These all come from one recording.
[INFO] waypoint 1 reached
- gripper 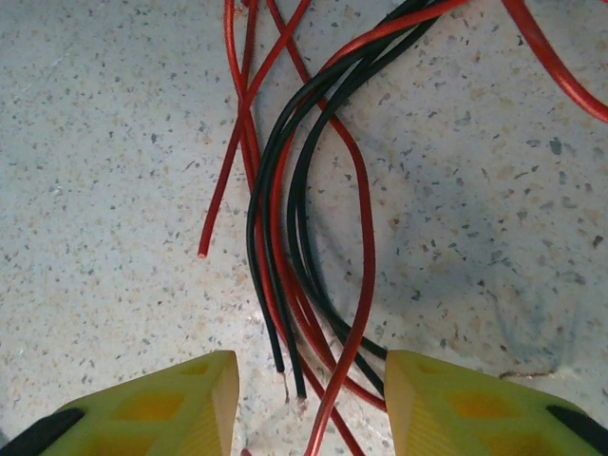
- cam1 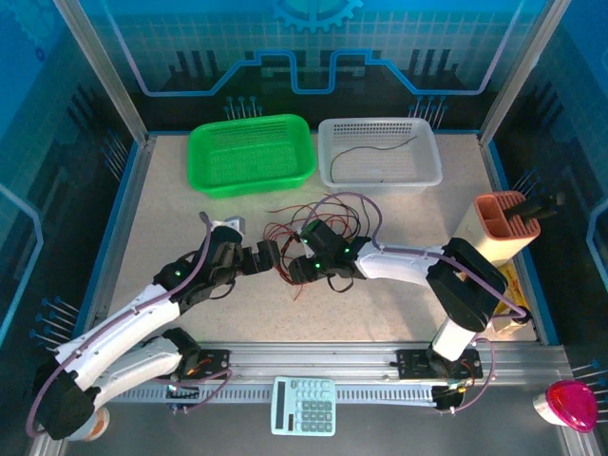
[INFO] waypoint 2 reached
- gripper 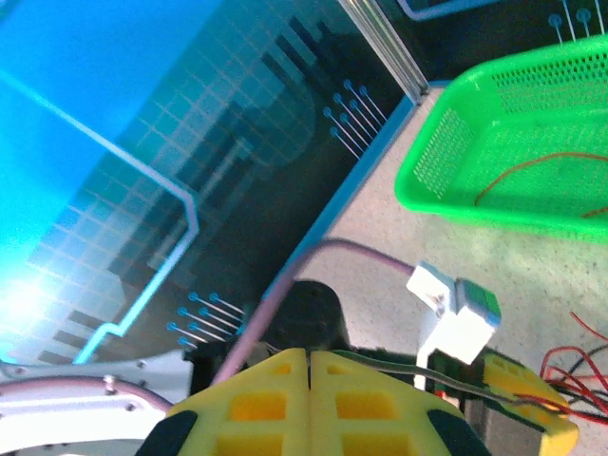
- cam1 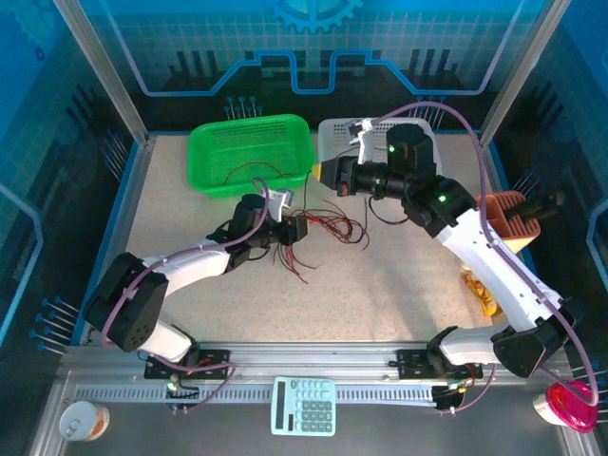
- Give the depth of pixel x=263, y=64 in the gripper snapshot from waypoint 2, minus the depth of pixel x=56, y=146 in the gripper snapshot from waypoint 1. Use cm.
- 49 centimetres
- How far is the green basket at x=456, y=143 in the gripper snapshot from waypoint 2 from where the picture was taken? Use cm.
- approx. 59 centimetres
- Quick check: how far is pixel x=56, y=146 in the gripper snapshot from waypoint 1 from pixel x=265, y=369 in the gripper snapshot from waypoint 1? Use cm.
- approx. 16 centimetres
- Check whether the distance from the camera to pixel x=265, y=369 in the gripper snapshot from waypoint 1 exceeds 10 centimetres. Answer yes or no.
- yes
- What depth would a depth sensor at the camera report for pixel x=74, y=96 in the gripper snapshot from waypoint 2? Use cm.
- approx. 56 centimetres
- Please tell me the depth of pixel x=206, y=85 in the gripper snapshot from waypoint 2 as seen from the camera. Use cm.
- approx. 64 centimetres
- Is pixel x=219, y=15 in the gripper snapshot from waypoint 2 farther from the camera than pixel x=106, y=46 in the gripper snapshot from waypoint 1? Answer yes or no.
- yes
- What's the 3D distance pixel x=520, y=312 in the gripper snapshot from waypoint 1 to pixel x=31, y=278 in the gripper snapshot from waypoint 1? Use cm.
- approx. 23 centimetres
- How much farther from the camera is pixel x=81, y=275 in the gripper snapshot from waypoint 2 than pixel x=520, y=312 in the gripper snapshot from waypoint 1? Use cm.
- 52 centimetres
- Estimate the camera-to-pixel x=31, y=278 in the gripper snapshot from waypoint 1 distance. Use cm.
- approx. 20 centimetres
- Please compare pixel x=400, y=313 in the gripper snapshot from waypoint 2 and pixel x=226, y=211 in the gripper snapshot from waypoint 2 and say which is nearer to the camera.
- pixel x=400, y=313 in the gripper snapshot from waypoint 2
